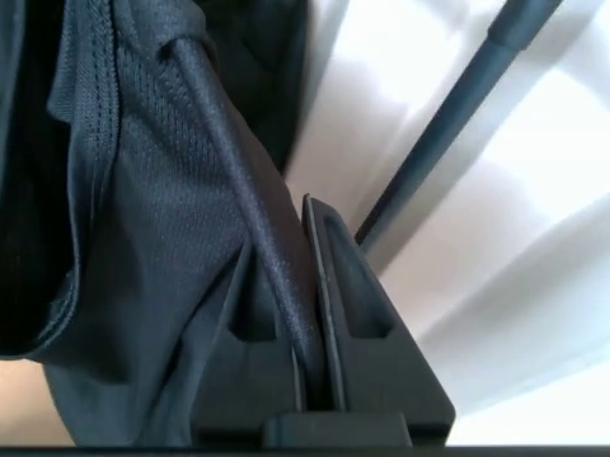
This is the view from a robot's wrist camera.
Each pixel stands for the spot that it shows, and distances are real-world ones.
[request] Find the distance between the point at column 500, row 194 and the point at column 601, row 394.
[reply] About 0.268 metres.
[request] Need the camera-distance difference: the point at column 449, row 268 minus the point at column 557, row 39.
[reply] The point at column 449, row 268 sits 0.204 metres further back.
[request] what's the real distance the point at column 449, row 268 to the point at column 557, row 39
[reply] Around 0.286 metres, point to point.
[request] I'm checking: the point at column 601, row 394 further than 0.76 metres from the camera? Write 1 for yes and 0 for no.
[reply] 0
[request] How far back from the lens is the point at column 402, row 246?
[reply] 0.565 metres, roughly.
